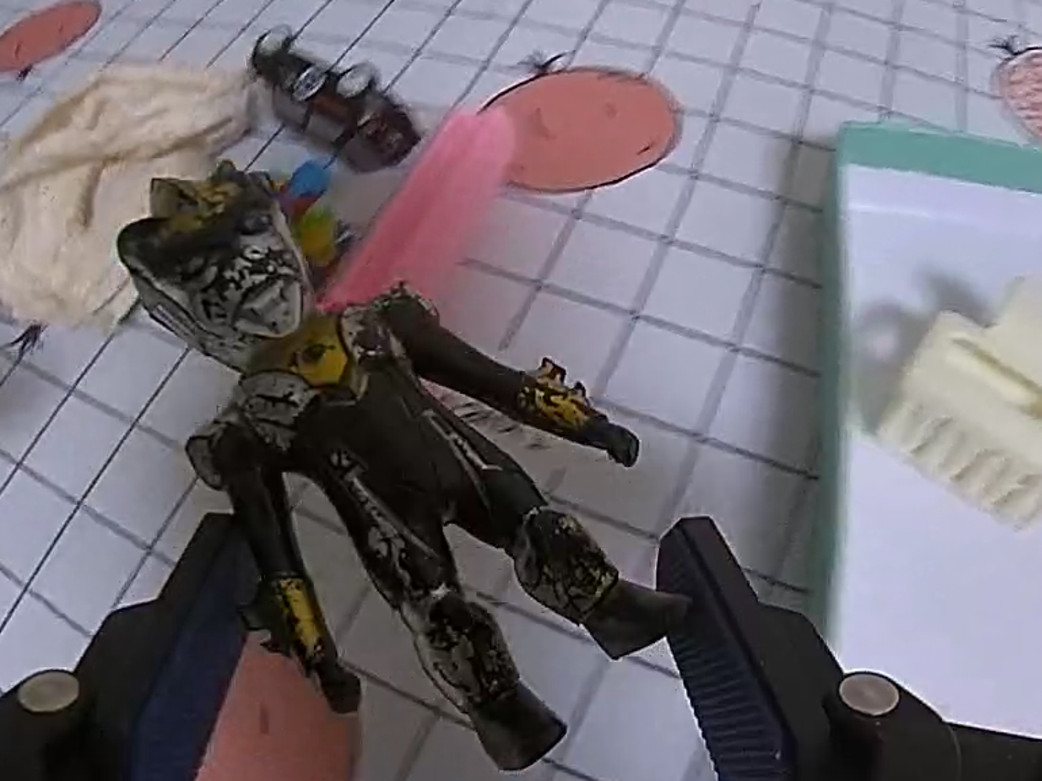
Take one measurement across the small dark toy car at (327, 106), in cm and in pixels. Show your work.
Physical size ≈ 2.8 cm
Edge pixels: (309, 136), (355, 64)
Size in the image = √((355 - 309)² + (136 - 64)²) = 85 px
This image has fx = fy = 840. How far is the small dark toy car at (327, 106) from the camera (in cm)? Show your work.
Depth = focal length × physical size / size in the image = 840 × 2.8 / 85 = 27.7 cm
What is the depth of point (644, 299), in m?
0.231
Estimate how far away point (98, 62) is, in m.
0.355
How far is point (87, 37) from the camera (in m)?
0.373
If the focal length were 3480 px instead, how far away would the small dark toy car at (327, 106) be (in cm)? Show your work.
Depth = focal length × physical size / size in the image = 3480 × 2.8 / 85 = 114.6 cm
